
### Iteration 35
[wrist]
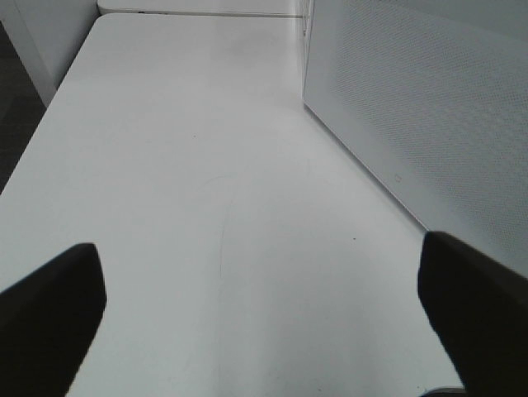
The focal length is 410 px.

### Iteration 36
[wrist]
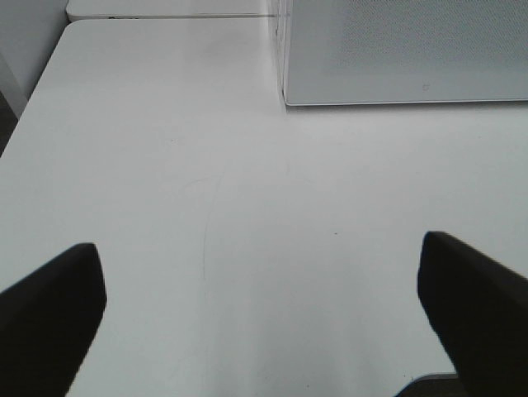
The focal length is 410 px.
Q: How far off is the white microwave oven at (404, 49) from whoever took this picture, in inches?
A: 18.7 inches.
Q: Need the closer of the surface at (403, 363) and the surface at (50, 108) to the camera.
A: The surface at (403, 363).
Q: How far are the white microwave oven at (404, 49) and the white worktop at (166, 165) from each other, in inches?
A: 12.2 inches.
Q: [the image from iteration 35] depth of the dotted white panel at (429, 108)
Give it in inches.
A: 13.8 inches.
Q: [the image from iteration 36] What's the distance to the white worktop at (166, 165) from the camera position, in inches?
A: 18.9 inches.
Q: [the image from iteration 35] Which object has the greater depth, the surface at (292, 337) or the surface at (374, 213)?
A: The surface at (374, 213).
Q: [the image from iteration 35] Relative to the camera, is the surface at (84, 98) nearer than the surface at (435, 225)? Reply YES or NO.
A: NO.
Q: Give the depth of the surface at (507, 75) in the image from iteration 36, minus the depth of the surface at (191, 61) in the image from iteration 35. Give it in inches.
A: -4.1 inches.
